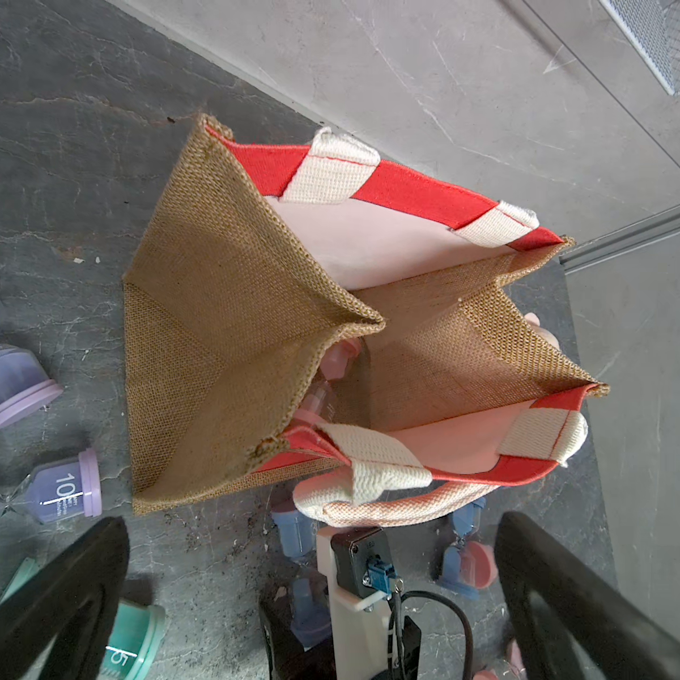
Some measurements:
<question>Please, the length of the canvas bag located at column 281, row 228 in cm? Leave out the unit.</question>
<answer>31.3</answer>
